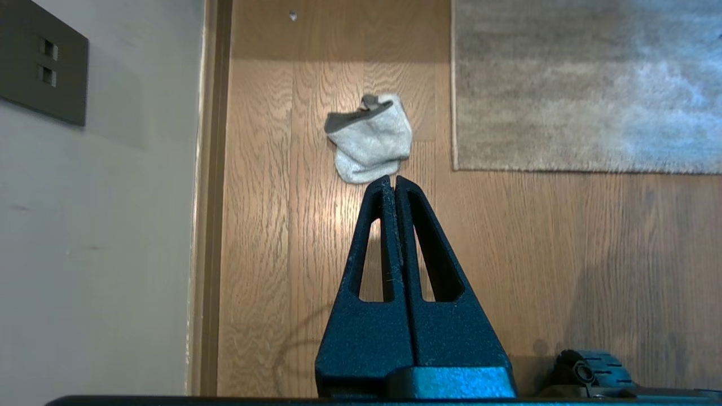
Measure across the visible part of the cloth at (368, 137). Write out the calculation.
Actual span ~ 12.8 cm
Edges: (336, 149), (409, 123)
Span in the image = sqrt((409 - 336)**2 + (149 - 123)**2) = 77 px
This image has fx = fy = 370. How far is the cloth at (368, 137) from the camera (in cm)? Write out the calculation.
Distance from the camera = focal length * actual span / span in the image = 370 * 12.8 / 77 = 61.5 cm
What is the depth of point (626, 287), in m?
0.623
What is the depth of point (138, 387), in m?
0.443
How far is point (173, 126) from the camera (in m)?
0.497
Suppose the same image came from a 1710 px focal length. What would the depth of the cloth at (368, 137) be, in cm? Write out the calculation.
Distance from the camera = focal length * actual span / span in the image = 1710 * 12.8 / 77 = 284.3 cm
